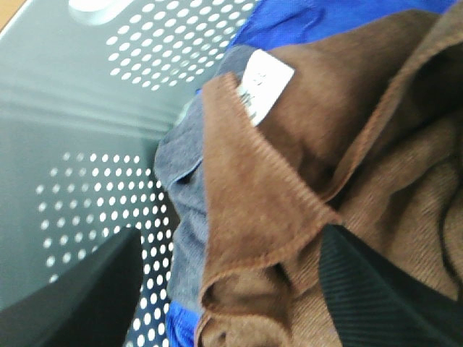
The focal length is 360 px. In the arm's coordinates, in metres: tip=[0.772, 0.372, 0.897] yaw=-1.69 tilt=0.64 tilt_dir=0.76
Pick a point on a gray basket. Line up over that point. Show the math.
Gray basket: pixel (79, 144)
Spot straight below the gripper: (269, 235)
Offset right in the image ≈ -0.146 m
Offset up in the image ≈ 0.043 m
Image right, in the arm's axes = (cos(yaw), sin(yaw)) = (cos(-1.69), sin(-1.69)) = (-0.119, -0.993)
Image up, in the arm's axes = (-sin(yaw), cos(yaw)) = (0.993, -0.119)
Move = offset right × image right + offset up × image up = -0.146 × (-0.119, -0.993) + 0.043 × (0.993, -0.119) = (0.060, 0.140) m
Target = tip + move = (0.772, 0.372) + (0.060, 0.140) = (0.832, 0.512) m
Distance to move = √(0.060² + 0.140²) = 0.152 m
Lined up to begin with (within 0.02 m)? 0.152 ≥ 0.02, so no
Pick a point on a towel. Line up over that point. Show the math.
Towel: pixel (375, 159)
Spot straight below the gripper: (269, 235)
Offset right in the image ≈ 0.038 m
Offset up in the image ≈ 0.034 m
Image right, in the arm's axes = (cos(yaw), sin(yaw)) = (cos(-1.69), sin(-1.69)) = (-0.119, -0.993)
Image up, in the arm's axes = (-sin(yaw), cos(yaw)) = (0.993, -0.119)
Move = offset right × image right + offset up × image up = 0.038 × (-0.119, -0.993) + 0.034 × (0.993, -0.119) = (0.029, -0.042) m
Target = tip + move = (0.772, 0.372) + (0.029, -0.042) = (0.801, 0.330) m
Distance to move = √(0.029² + (-0.042)²) = 0.051 m
Lined up to begin with (within 0.02 m)? 0.051 ≥ 0.02, so no
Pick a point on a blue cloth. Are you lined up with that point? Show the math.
Blue cloth: pixel (289, 22)
Spot straight below the gripper: (269, 235)
Offset right in the image ≈ -0.023 m, after correcting for the viewing angle (in raw pixels, the point is right of the landing spot)
Offset up in the image ≈ 0.128 m
Image right, in the arm's axes = (cos(yaw), sin(yaw)) = (cos(-1.69), sin(-1.69)) = (-0.119, -0.993)
Image up, in the arm's axes = (-sin(yaw), cos(yaw)) = (0.993, -0.119)
Move = offset right × image right + offset up × image up = -0.023 × (-0.119, -0.993) + 0.128 × (0.993, -0.119) = (0.130, 0.008) m
Target = tip + move = (0.772, 0.372) + (0.130, 0.008) = (0.902, 0.380) m
Distance to move = √(0.130² + 0.008²) = 0.130 m
Lined up (within 0.02 m)? 0.130 ≥ 0.02, so no
